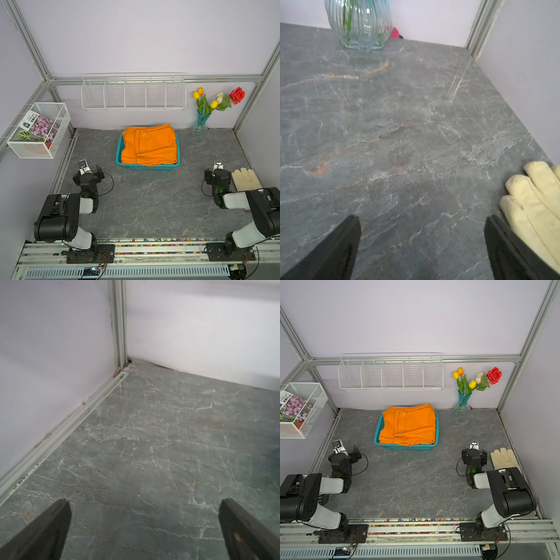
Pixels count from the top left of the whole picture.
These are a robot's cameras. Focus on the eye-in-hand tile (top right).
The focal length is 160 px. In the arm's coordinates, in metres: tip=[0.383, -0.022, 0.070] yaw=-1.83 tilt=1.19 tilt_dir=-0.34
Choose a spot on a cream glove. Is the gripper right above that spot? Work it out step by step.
Cream glove: at (554, 218)
Where the gripper would land: (406, 245)
Offset right in the picture ≈ 0.162 m
Offset up in the picture ≈ 0.029 m
Picture right, in the arm's axes = (cos(yaw), sin(yaw)) = (cos(-1.83), sin(-1.83)) = (-0.256, -0.967)
Picture up, in the arm's axes = (-sin(yaw), cos(yaw)) = (0.967, -0.256)
Move = offset right * picture right + offset up * picture up = 0.162 * (-0.256, -0.967) + 0.029 * (0.967, -0.256) = (-0.013, -0.164) m
Goal = tip + move = (0.383, -0.022) + (-0.013, -0.164) = (0.370, -0.186) m
Distance to move = sqrt((-0.013)^2 + (-0.164)^2) = 0.165 m
Lined up (within 0.02 m)? 0.165 >= 0.02, so no
